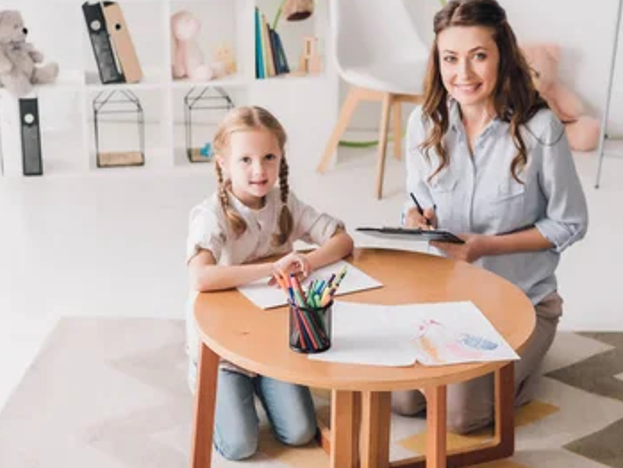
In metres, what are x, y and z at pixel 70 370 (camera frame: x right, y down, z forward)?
(-0.55, 0.31, 2.75)

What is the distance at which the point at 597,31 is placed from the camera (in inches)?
187

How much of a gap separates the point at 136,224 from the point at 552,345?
1.46 metres

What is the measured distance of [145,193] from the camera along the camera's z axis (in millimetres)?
4065

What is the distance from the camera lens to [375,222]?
379 centimetres

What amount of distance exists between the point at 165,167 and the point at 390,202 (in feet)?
2.84

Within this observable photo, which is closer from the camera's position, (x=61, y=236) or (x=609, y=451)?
(x=609, y=451)

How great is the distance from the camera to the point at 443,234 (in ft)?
7.62

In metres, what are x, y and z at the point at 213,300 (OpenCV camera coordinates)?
(-0.17, 0.12, 2.10)

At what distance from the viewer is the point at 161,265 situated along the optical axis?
3416 mm

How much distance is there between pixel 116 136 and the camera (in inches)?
186

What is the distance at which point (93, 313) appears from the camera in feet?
10.1

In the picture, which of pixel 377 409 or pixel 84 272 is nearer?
pixel 377 409

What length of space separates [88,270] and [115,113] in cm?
157

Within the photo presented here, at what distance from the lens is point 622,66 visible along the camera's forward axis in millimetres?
4778

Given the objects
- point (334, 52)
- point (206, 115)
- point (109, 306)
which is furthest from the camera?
point (206, 115)

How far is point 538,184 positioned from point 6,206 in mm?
2034

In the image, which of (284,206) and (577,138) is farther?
(577,138)

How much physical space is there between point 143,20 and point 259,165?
9.02ft

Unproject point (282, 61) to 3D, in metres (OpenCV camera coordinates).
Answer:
(-0.10, -0.63, 4.33)

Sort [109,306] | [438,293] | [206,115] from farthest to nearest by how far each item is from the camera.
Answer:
1. [206,115]
2. [109,306]
3. [438,293]

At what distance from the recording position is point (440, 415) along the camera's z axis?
1.93 metres

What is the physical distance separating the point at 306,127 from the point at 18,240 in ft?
3.95
